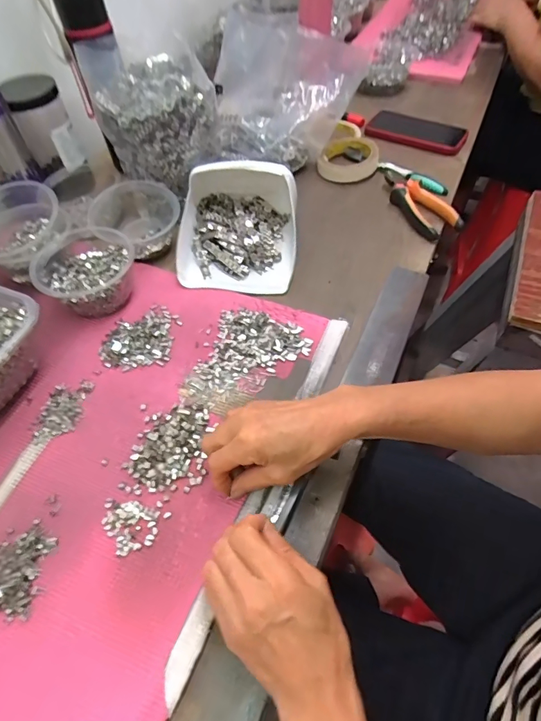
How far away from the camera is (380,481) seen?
1.695 feet

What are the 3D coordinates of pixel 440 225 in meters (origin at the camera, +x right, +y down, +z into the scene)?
(0.247, -0.196, 0.612)

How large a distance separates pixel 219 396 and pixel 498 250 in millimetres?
646

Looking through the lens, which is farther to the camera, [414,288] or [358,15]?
[358,15]

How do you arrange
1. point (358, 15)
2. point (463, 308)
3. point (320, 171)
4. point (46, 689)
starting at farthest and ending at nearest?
point (358, 15) > point (463, 308) > point (320, 171) > point (46, 689)

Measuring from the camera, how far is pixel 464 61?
94.4 cm

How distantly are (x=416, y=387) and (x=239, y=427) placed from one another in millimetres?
156

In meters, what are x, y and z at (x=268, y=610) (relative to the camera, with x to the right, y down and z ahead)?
(-0.001, 0.161, 0.271)

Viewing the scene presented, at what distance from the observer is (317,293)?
537mm

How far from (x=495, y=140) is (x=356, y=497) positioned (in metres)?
1.046

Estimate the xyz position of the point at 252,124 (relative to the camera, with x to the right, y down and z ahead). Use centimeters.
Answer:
(-2.8, -35.7, 63.9)

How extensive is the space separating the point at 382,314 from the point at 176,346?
0.248 m

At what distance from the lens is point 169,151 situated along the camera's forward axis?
21.70 inches

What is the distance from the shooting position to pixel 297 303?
52.7cm

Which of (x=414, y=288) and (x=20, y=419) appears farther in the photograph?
(x=414, y=288)

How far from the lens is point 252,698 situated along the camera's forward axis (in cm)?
30.7

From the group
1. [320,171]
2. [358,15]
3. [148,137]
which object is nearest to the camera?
[148,137]

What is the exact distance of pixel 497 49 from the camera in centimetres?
96.7

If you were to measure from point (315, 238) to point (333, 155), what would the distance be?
8.44 inches

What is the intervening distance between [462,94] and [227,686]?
1.084 metres

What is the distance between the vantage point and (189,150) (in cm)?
56.0

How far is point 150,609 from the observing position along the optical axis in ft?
1.105

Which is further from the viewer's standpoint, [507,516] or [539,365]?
[539,365]
